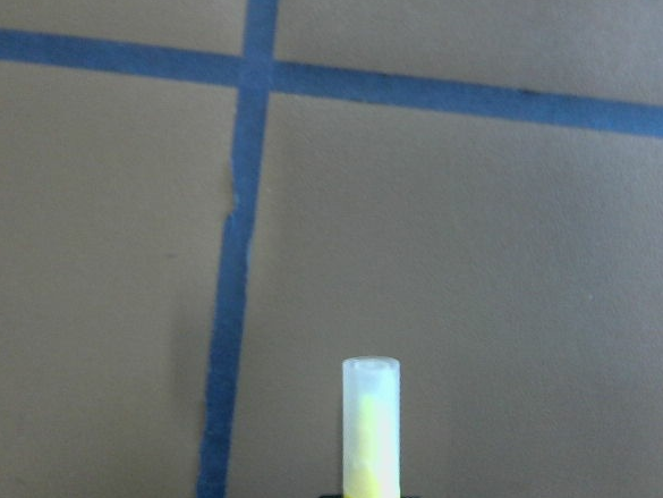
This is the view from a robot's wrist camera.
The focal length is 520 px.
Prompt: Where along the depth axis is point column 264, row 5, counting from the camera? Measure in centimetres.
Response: It's roughly 17.0cm from the lens.

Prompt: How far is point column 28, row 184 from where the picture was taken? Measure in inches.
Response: 6.6in or so.

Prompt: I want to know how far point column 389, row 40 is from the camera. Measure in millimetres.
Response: 171mm, roughly.

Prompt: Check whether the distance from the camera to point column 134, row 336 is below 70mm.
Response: No.

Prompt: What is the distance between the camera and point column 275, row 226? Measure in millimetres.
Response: Approximately 170mm.

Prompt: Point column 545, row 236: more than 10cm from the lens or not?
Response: Yes.

